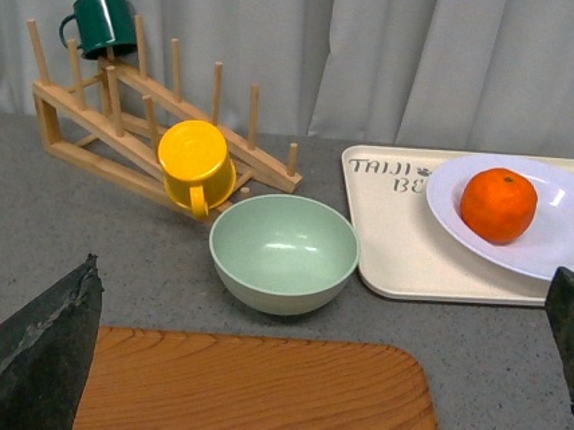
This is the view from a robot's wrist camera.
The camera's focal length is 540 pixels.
Width across the orange near (499,197), please. In centimeters, please. Roughly is fine.
7 cm
how far away is the tray near (412,260) from the camera in this shot
In centimeters, please. Roughly is fine.
55 cm
Out of the wooden board near (188,414) and the orange near (499,197), which one is the farther away?
the orange
